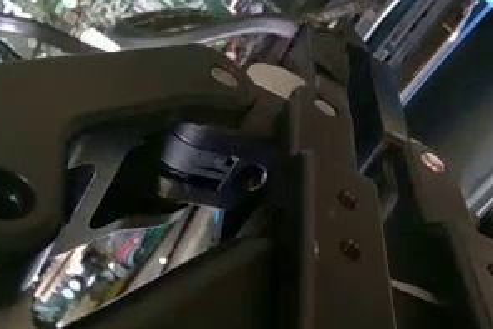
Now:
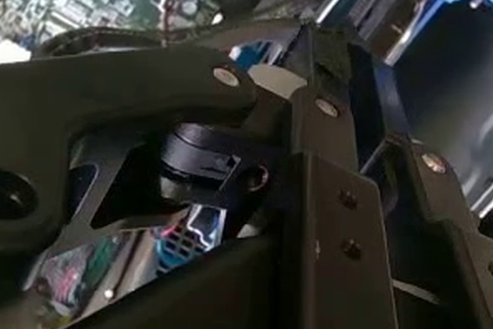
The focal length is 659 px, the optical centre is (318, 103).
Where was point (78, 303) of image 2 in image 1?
[135, 267]
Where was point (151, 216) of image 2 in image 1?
on the gripper
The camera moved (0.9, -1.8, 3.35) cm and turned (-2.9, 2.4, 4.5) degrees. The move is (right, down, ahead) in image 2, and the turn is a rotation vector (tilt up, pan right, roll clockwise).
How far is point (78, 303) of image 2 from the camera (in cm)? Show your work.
Same point in image 1: (135, 267)
Lens distortion: small
Without the rotation = (135, 267) rotated by (2.9, -2.4, -4.5) degrees = (119, 249)
Shift in y = 249 - 303 = -54 px
Pixels from centre = 249 - 103 = 146 px
Depth = (focal length * move down - pixels from centre * move ahead) / shift = (659 * (-1.8) - 146 * 3.35) / (-54) = (-1186.2 - 489.1) / (-54) = -1675.3 / (-54) = 31.0 cm
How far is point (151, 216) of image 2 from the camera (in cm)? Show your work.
Same point in image 1: it moves with the camera, so can't triangulate
Estimated depth: about 10.2 cm
